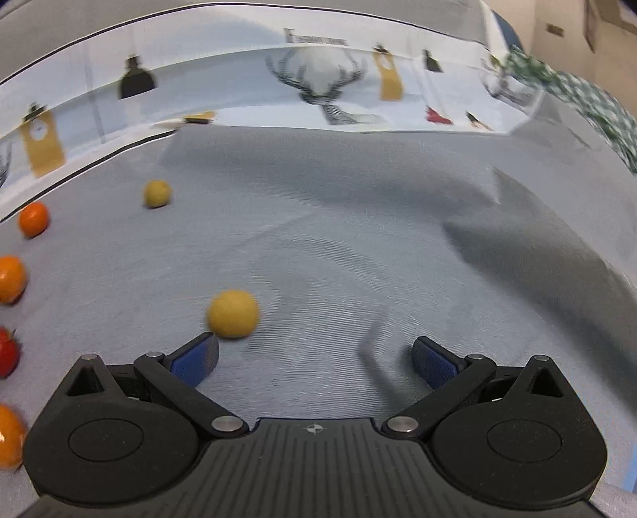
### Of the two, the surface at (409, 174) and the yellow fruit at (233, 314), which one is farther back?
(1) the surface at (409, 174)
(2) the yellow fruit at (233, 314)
1

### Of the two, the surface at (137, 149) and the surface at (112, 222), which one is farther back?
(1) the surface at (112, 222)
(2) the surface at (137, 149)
2

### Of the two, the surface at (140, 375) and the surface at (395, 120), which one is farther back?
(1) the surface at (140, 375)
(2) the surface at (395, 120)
2

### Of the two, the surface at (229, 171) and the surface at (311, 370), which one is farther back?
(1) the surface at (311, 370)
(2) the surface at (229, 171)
2

